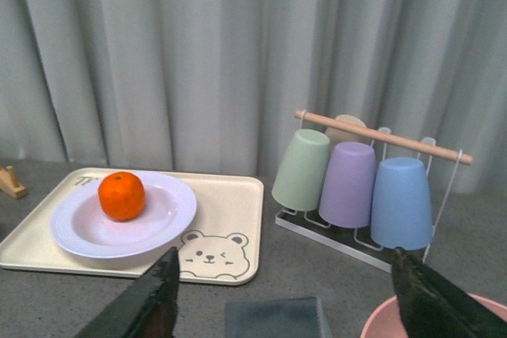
Prompt: Could you estimate how far the orange is from the camera? Report lengths in centimetres. Just the number.
Response: 56.0

Prompt: Give me the width of the orange, please. Report lengths in centimetres. Just the number.
Response: 7.1

Prompt: Please report the distance between the lens and the plate near column 82, row 229. Report lengths in centimetres. Just the number.
Response: 57.0

